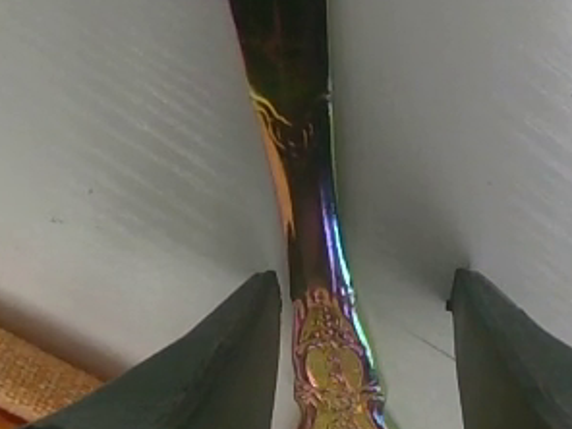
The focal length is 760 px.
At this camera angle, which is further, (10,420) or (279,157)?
(10,420)

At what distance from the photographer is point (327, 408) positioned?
0.559 feet

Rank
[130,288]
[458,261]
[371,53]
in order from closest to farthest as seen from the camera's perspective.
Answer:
[371,53] → [458,261] → [130,288]

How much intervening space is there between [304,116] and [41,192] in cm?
5.7

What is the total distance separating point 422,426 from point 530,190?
0.07m

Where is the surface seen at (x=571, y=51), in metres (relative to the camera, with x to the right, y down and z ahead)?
(0.046, -0.026, 0.117)

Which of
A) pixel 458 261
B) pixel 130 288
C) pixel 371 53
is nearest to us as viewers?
pixel 371 53

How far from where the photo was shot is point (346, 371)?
16.3 cm

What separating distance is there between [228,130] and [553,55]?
5.8 centimetres

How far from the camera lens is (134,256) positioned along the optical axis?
0.16m

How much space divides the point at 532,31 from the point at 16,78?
0.09m

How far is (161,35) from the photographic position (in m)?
0.13

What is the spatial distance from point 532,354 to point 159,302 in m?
0.09

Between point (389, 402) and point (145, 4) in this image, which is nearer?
point (145, 4)

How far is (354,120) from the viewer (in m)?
0.13

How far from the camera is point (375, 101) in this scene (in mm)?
129

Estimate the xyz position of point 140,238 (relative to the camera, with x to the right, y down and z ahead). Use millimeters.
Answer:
(-29, 5, 157)

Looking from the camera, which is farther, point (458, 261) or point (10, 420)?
point (10, 420)

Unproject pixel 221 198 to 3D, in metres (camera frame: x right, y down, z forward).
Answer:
(-0.012, -0.003, 0.147)

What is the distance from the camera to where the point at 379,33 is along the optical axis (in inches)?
4.79

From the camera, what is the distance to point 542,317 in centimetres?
14.9

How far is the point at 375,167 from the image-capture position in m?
0.14

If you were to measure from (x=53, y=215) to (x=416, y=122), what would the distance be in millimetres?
76
